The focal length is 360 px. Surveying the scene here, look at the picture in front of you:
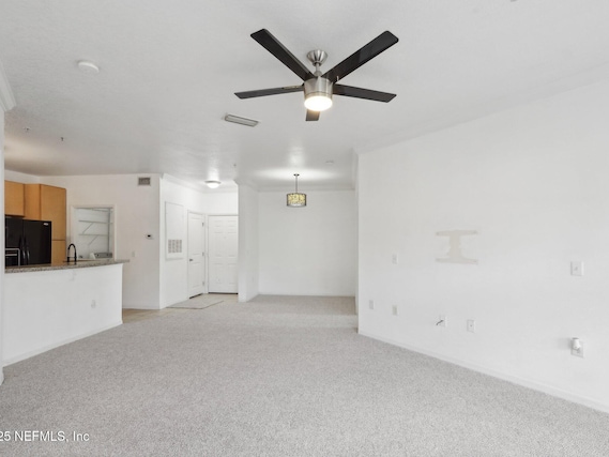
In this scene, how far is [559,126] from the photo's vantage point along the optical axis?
2.99m

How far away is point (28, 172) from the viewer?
6896 millimetres

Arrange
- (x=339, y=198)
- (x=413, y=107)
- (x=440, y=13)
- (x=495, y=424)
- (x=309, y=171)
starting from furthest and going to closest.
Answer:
1. (x=339, y=198)
2. (x=309, y=171)
3. (x=413, y=107)
4. (x=495, y=424)
5. (x=440, y=13)

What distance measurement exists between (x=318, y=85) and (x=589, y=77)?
2153mm

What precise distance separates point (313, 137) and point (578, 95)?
2.72m

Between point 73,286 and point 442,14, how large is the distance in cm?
504

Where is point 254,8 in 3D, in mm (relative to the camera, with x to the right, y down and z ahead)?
(-283, -1249, 2072)

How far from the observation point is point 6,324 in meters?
3.88

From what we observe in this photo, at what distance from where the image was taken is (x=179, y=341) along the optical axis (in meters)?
4.67

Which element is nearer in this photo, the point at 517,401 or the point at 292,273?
the point at 517,401

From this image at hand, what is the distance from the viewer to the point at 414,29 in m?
2.26

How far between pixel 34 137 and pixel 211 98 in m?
2.79

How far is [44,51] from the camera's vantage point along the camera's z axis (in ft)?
8.54

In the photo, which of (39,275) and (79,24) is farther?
(39,275)

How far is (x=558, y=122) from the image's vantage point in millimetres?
2997

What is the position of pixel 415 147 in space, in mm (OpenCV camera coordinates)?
(1330, -970, 4311)

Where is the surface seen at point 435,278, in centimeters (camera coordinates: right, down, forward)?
(146, 56, 404)

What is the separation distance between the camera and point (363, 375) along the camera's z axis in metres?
3.46

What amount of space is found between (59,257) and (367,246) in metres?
5.66

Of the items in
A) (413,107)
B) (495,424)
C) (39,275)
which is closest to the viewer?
(495,424)

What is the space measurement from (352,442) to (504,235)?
230 centimetres

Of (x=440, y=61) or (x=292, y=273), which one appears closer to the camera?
(x=440, y=61)

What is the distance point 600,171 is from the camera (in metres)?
2.74
